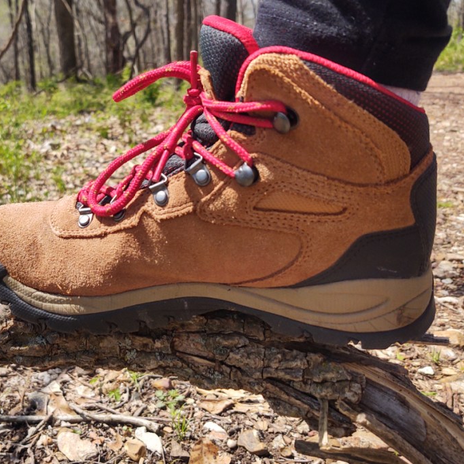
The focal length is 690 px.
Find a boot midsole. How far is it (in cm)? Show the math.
Pixel: (275, 300)
Edge pixels: (4, 280), (428, 300)
Size in the image = √((428 − 4)² + (300 − 280)²) = 424 px
Actual size ≈ 25.2 cm
Depth = focal length × actual size ÷ size in the image = 690 × 25.2 ÷ 424 = 41.0 cm
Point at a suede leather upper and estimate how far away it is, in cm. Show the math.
Pixel: (225, 212)
Edge pixels: (9, 272), (430, 153)
Size in the image = √((430 − 9)² + (272 − 153)²) = 437 px
Actual size ≈ 25.5 cm
Depth = focal length × actual size ÷ size in the image = 690 × 25.5 ÷ 437 = 40.3 cm
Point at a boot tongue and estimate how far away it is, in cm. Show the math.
Pixel: (221, 70)
Edge pixels: (180, 170), (234, 22)
Size in the image = √((234 − 180)² + (170 − 22)²) = 158 px
Actual size ≈ 9.2 cm
Depth = focal length × actual size ÷ size in the image = 690 × 9.2 ÷ 158 = 40.2 cm
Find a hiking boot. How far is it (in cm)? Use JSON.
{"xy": [242, 208], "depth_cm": 40.1}
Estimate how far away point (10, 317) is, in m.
0.46
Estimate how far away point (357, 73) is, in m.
0.37
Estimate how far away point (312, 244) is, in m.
0.40
